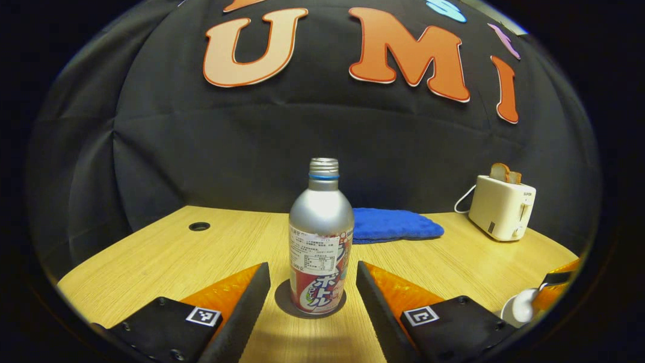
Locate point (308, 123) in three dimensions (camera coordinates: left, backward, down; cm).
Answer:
(2.8, -40.2, -14.3)

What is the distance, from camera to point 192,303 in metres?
0.071

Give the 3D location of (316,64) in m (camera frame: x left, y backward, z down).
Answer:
(0.009, -0.357, -0.298)

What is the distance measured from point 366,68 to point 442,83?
218 millimetres

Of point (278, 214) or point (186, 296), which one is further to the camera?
point (278, 214)

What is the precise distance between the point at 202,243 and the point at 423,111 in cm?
58.4

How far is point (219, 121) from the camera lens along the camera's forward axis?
392 millimetres

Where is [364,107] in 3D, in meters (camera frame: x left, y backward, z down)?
(-0.094, -0.390, -0.185)

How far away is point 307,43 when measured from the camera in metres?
0.339

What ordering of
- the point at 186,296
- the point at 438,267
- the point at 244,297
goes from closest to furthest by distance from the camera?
1. the point at 244,297
2. the point at 186,296
3. the point at 438,267

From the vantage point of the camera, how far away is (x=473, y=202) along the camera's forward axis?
44.7 cm

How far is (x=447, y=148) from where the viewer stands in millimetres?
441

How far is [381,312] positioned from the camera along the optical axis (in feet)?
0.275

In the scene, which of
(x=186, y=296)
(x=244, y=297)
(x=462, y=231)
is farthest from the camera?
(x=462, y=231)

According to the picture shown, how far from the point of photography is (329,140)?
416mm

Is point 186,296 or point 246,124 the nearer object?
point 186,296

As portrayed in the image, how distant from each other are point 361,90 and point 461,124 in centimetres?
31.3

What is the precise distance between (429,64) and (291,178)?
499mm

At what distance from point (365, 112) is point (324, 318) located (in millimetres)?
424

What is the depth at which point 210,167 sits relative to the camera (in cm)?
42.6

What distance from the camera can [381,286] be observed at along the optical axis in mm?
110

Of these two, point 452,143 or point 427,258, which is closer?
point 427,258

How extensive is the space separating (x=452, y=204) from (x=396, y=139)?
307mm
